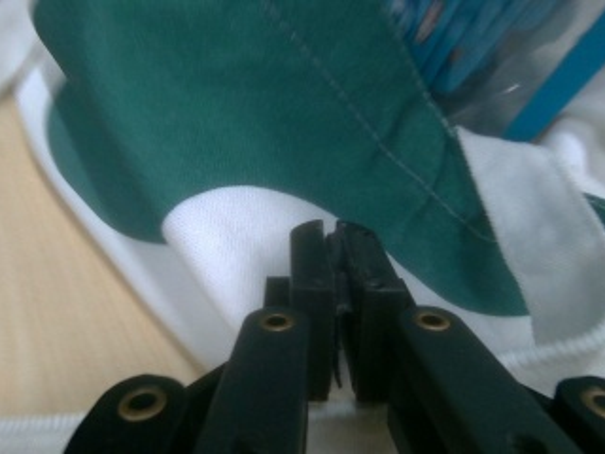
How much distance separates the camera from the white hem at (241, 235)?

It's 12.8cm away.

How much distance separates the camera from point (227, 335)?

It's 12.5cm away.

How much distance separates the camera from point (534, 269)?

It's 13.0cm away.

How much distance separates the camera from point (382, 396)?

It's 7.6cm away.

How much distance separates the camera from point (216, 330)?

It's 12.7cm away.

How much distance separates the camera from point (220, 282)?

It's 11.6cm away.

